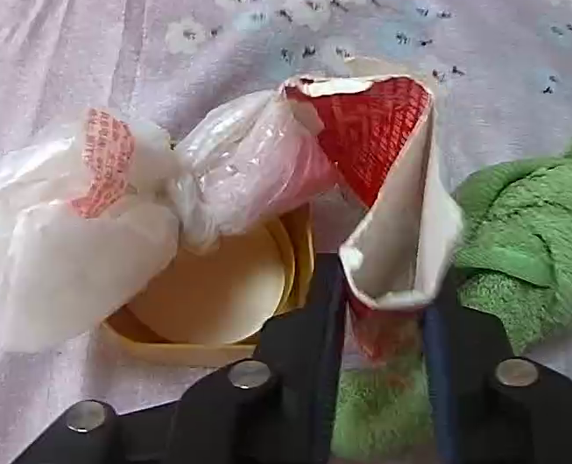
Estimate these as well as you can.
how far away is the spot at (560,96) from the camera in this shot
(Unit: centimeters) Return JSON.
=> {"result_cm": 24.7}
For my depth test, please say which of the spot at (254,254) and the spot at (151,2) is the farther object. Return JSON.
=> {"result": "spot at (151,2)"}
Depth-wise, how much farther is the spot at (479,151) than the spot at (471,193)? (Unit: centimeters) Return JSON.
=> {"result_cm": 6.6}
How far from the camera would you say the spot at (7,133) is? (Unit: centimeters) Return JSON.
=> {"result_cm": 18.2}
